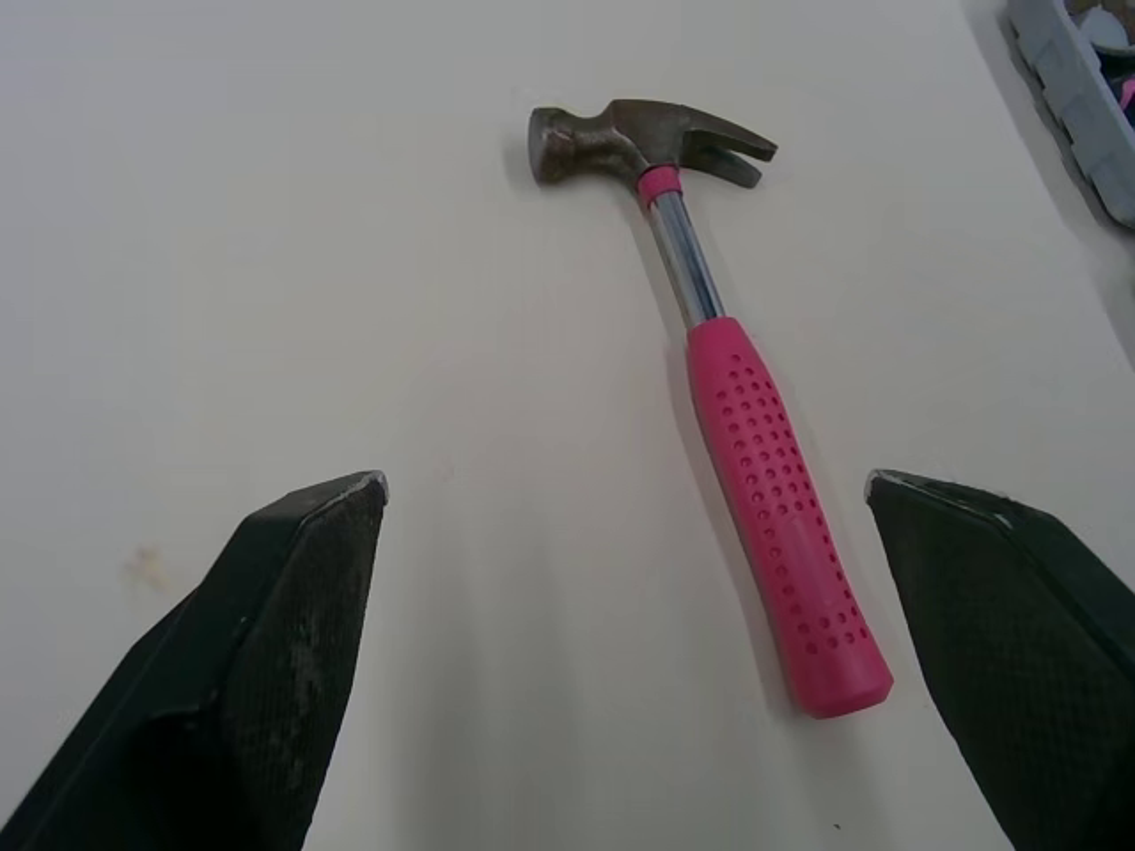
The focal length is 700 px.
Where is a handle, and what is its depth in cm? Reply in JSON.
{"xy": [837, 672], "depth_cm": 16.0}
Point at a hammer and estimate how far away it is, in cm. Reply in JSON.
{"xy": [635, 142], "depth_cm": 20.7}
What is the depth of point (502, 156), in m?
0.21
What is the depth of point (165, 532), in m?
0.16
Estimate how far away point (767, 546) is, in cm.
17.2
